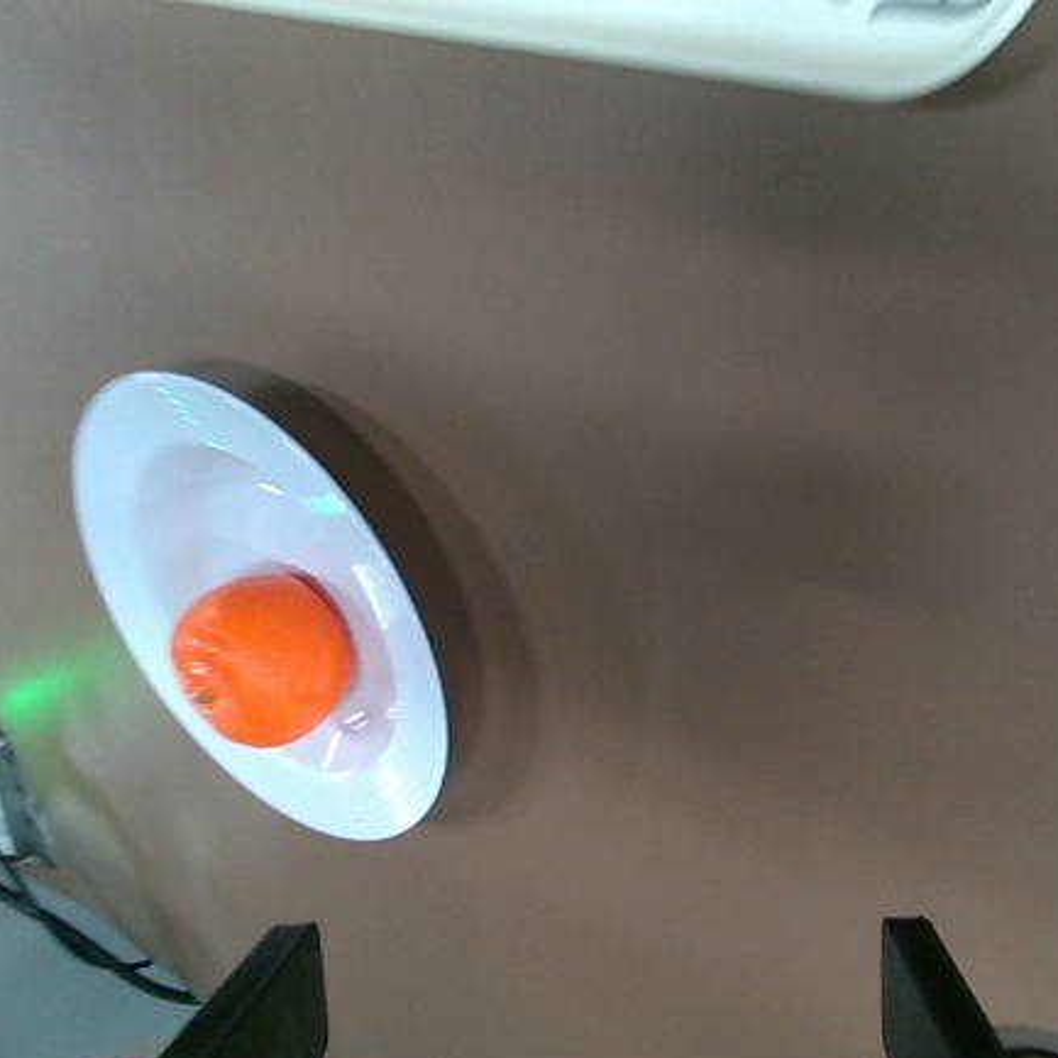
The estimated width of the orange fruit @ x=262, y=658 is 69 millimeters.
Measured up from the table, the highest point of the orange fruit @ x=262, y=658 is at 61 millimeters.
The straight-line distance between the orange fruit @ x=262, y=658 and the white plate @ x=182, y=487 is 91 millimeters.
